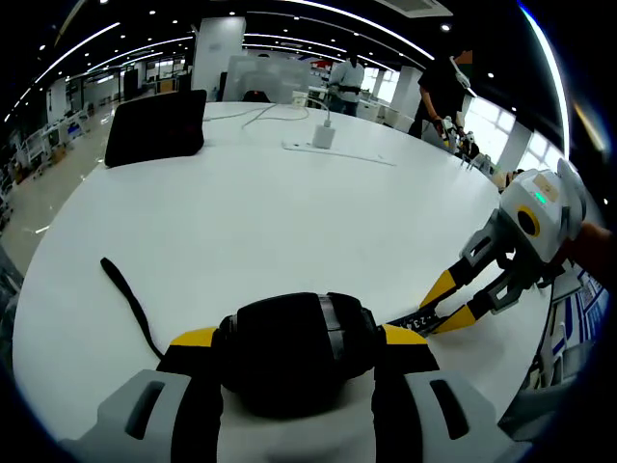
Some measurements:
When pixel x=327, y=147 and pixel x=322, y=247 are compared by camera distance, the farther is pixel x=327, y=147.
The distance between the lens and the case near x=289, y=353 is 0.076 m.
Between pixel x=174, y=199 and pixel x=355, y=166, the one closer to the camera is pixel x=174, y=199.
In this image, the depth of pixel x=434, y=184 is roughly 0.489 m.
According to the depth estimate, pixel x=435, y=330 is 0.159 m from the camera.
